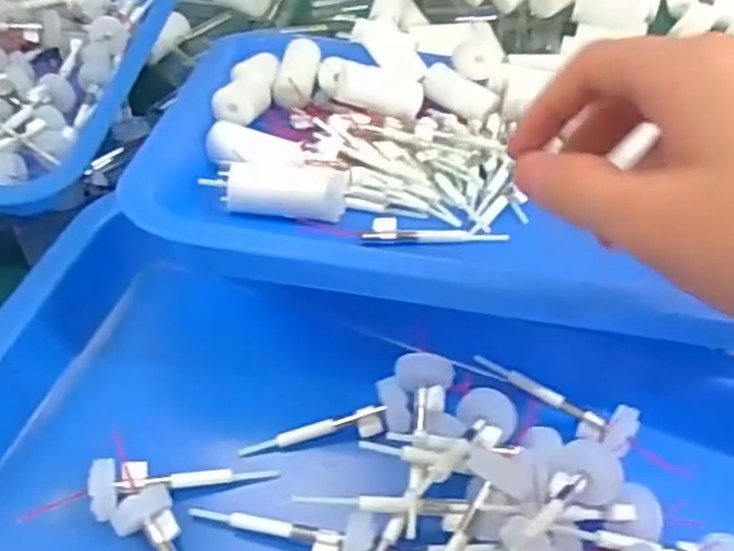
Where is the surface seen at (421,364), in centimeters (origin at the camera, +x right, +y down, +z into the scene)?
(1.9, 3.3, 28.1)

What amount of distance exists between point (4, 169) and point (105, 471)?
17.1 centimetres

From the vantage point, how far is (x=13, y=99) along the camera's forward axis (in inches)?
15.36

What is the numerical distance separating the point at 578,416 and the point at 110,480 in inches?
6.76

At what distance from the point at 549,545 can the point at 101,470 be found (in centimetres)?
15.5

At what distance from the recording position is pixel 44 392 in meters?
0.290

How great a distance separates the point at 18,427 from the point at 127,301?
65mm

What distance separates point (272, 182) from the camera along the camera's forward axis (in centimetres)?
30.0

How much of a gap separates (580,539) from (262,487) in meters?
0.109

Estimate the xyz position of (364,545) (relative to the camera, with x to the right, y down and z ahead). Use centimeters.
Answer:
(-0.1, 8.9, 25.1)

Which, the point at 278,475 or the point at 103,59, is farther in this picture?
the point at 103,59

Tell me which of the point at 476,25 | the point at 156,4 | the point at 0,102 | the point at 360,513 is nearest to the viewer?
the point at 360,513

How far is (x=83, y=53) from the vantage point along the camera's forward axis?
412mm

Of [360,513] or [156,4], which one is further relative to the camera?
[156,4]

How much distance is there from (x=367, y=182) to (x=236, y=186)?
0.061m

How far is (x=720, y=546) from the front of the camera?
0.252m

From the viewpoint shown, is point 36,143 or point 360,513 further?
point 36,143

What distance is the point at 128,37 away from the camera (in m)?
0.415

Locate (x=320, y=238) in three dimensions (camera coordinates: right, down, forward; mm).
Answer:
(-19, -15, 294)

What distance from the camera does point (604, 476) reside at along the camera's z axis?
0.253 meters

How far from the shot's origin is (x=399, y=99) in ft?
1.228

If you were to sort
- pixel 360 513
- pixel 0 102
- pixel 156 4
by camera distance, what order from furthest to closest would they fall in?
pixel 156 4
pixel 0 102
pixel 360 513

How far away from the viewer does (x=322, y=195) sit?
303 mm
